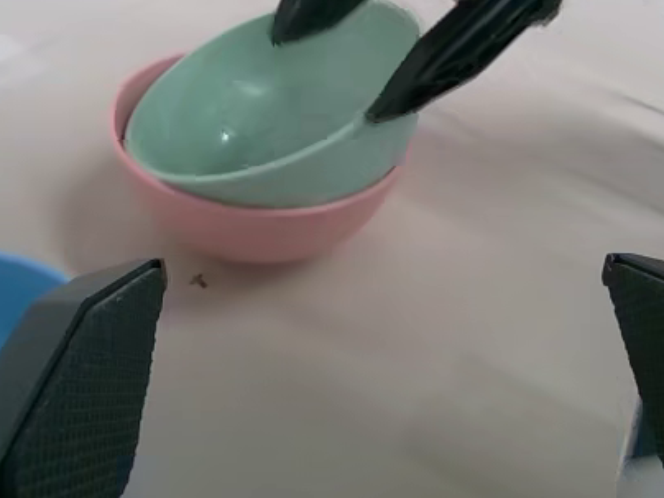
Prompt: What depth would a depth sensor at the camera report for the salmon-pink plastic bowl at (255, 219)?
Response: 246 mm

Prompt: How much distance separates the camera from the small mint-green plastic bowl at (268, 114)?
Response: 314 mm

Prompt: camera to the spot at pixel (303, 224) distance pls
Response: 255 mm

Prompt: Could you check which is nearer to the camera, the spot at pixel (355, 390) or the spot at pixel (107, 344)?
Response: The spot at pixel (107, 344)

